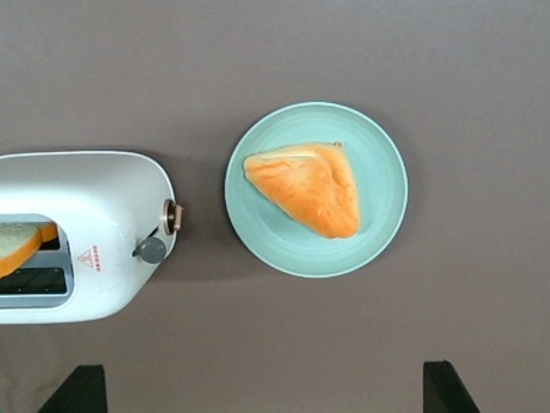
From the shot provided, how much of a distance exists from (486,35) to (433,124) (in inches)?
4.25

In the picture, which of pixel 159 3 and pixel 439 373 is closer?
pixel 439 373

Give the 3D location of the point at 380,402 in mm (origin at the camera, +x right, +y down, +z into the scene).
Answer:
(133, 246, 683)

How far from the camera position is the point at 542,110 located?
56.2 cm

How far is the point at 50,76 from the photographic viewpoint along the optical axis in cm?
59.7

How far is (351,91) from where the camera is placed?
0.57 meters

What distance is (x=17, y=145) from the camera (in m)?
0.62

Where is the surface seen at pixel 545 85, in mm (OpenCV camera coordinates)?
(290, -130, 554)

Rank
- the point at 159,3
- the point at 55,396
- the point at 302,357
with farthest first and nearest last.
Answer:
the point at 302,357 > the point at 159,3 > the point at 55,396

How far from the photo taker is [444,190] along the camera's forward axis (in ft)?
1.96

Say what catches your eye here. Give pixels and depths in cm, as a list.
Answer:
- toaster button [151, 249]: 49.1 cm

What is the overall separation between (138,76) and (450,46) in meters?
0.34

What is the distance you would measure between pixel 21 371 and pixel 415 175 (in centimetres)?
55.1

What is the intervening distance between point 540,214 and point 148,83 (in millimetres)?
463

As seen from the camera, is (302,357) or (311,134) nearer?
(311,134)

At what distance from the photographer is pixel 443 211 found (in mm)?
604

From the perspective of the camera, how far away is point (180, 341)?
0.68 meters

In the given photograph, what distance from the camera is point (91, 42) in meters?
0.58
